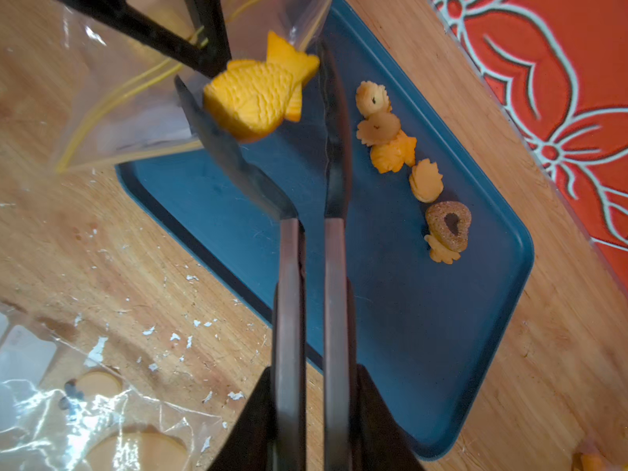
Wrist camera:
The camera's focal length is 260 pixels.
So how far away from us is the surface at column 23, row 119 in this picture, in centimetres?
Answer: Around 18.4 cm.
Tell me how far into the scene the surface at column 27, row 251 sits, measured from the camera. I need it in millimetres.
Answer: Roughly 178 mm from the viewpoint.
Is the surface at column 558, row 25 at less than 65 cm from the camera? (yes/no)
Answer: Yes.
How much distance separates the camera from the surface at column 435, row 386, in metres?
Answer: It's about 0.269 m away.
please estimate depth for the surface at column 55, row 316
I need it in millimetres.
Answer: Around 180 mm.
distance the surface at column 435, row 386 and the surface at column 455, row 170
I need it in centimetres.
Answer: About 22.1 cm apart.
